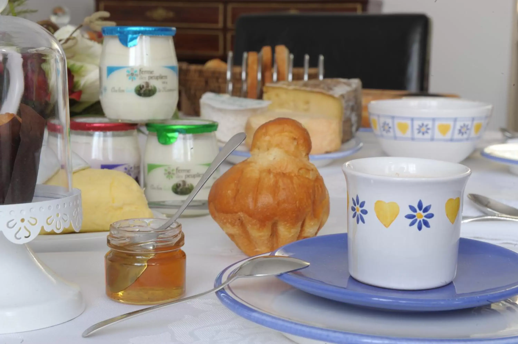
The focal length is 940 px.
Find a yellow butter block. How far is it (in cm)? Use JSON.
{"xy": [106, 198], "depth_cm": 76.5}
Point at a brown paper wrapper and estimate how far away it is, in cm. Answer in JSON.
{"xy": [26, 157], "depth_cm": 62.8}
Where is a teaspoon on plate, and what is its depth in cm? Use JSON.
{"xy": [239, 272], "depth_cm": 60.7}
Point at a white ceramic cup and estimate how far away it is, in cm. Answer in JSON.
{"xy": [404, 220], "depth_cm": 60.7}
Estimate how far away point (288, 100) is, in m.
1.442
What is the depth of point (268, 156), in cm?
73.7
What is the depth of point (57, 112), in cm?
70.3
